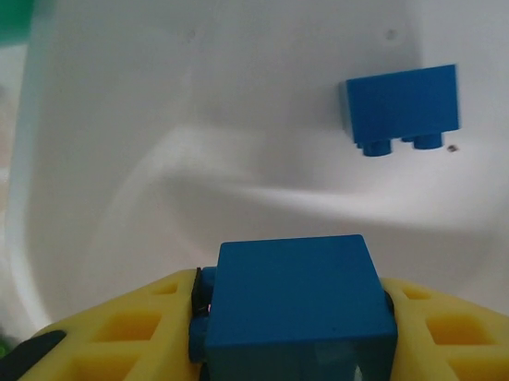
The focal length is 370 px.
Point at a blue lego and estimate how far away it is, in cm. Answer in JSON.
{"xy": [411, 104], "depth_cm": 10.4}
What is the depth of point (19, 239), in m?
0.159
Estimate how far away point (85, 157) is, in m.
0.150
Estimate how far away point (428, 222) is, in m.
0.142
